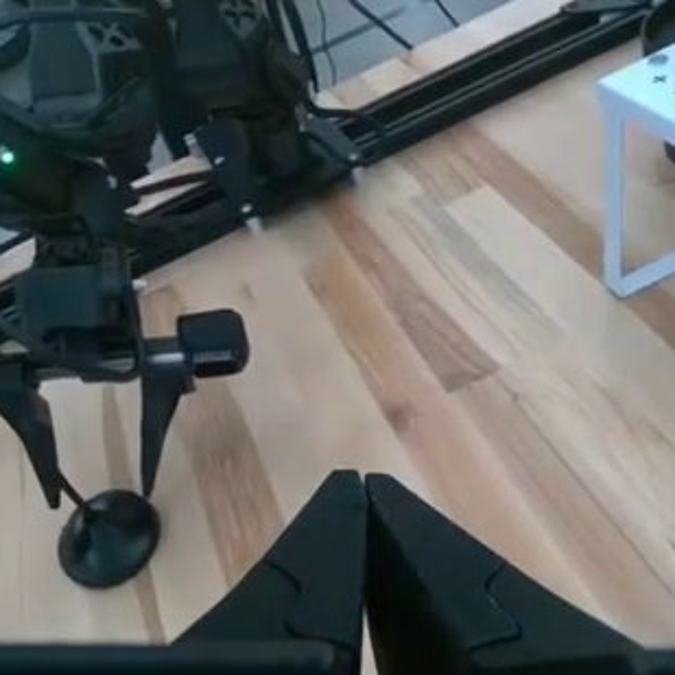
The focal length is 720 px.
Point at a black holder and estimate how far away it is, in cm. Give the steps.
Position in the image: (108, 540)
Edges: (70, 577), (148, 500)
Size in pixels = √((148 - 70)² + (577 - 500)²) = 110 px
True size ≈ 6.9 cm
Depth = focal length · true size / size in pixels = 720 · 6.9 / 110 = 45.2 cm
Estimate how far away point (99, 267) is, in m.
0.38
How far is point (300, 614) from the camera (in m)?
0.06
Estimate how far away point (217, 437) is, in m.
0.51
